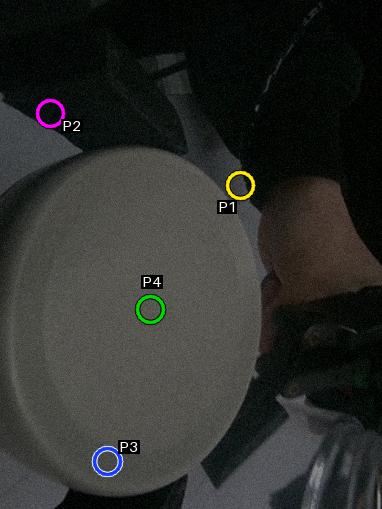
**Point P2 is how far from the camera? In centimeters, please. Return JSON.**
{"value_cm": 7.1}

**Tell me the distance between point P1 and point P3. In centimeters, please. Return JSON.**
{"value_cm": 33.4}

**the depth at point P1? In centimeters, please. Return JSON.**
{"value_cm": 37.1}

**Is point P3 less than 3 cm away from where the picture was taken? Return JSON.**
{"value": false}

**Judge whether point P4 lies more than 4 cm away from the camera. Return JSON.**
{"value": true}

